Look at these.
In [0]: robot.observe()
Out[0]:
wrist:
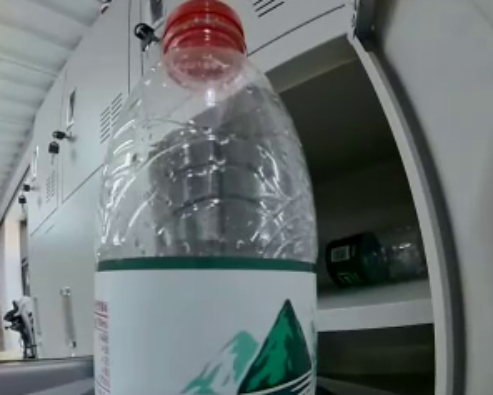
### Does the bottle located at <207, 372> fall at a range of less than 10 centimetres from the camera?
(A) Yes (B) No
A

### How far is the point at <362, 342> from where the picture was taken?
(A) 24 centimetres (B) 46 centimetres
B

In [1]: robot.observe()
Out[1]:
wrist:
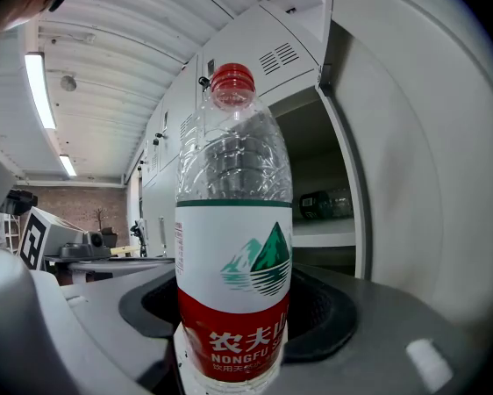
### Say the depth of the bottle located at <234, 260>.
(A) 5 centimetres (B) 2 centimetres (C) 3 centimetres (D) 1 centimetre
A

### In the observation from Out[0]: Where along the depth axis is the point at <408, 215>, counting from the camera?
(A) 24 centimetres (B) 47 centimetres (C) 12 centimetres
B

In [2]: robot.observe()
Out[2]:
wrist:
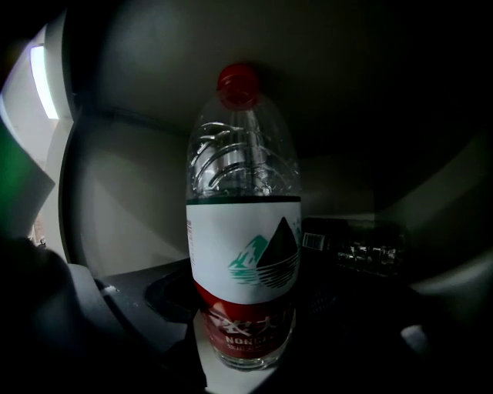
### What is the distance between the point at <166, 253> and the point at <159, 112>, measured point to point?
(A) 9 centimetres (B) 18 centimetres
B

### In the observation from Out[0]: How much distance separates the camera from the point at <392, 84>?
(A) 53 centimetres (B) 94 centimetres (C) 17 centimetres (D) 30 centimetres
C

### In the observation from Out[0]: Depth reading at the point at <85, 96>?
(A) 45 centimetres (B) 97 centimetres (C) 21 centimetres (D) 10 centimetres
A

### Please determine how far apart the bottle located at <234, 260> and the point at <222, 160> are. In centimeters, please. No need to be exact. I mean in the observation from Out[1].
5 centimetres.

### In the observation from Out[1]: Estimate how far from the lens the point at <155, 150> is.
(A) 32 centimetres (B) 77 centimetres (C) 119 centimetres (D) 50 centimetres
D

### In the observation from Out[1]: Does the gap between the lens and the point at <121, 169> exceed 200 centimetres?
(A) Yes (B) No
A

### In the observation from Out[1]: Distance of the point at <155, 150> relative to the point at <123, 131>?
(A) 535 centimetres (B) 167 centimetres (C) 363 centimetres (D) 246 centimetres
D

